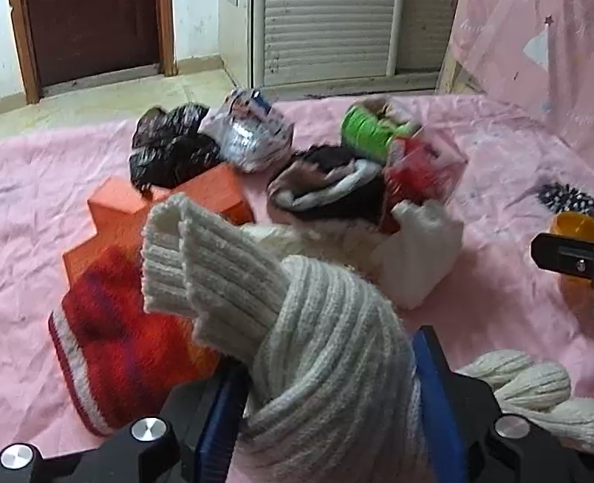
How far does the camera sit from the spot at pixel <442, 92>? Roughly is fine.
~1.75 meters
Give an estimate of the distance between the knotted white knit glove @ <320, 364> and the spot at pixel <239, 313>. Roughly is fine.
~0.02 meters
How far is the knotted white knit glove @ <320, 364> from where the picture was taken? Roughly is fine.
~0.10 meters
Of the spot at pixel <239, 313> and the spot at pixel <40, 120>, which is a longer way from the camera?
The spot at pixel <40, 120>
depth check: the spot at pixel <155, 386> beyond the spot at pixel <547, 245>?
No
